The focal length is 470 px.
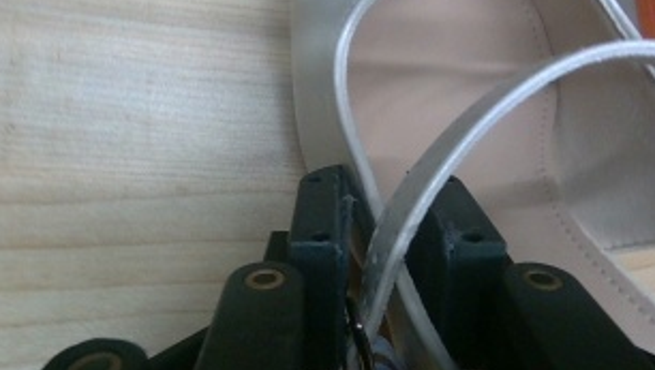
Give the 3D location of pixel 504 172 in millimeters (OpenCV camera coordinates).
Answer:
(55, -4, 145)

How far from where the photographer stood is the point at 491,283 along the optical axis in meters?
0.077

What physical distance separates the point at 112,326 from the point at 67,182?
0.040 m

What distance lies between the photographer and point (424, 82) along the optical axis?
0.489 ft

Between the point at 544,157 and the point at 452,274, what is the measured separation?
3.59 inches

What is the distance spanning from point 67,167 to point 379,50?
0.096m

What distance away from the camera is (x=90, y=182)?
12.5 centimetres

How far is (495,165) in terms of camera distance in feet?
0.473

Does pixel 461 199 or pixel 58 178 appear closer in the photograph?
pixel 461 199

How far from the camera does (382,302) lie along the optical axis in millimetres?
87

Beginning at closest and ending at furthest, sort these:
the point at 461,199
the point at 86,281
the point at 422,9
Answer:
the point at 461,199 < the point at 86,281 < the point at 422,9

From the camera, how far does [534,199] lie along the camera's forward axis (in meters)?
0.146

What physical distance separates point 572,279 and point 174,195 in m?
0.100

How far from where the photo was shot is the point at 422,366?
0.086 m

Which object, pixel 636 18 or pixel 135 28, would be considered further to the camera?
pixel 636 18

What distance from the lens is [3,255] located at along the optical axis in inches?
4.64

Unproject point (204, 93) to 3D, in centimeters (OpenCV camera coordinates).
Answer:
(-3.6, -2.7, 13.6)

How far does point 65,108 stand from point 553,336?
129 mm

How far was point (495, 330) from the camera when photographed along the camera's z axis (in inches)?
2.86

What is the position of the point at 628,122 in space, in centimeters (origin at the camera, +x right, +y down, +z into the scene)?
(8.3, -1.7, 12.6)

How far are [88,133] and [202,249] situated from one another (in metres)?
0.044

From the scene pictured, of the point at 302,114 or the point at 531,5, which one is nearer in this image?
the point at 302,114

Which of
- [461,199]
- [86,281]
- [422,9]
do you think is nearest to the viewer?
[461,199]
